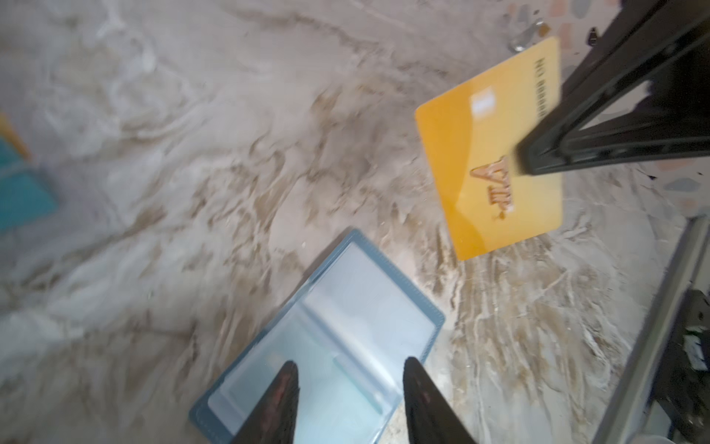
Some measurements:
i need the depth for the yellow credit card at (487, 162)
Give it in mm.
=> 114 millimetres
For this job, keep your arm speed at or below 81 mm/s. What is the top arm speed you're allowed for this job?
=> The top arm speed allowed is 81 mm/s.
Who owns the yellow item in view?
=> I can't tell from the photo who owns it.
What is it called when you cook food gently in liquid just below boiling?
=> Simmering
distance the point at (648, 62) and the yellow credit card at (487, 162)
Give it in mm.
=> 55 millimetres
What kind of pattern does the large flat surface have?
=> Marble-like brown and grey veins
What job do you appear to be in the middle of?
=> Moving a yellow card, probably to a tray
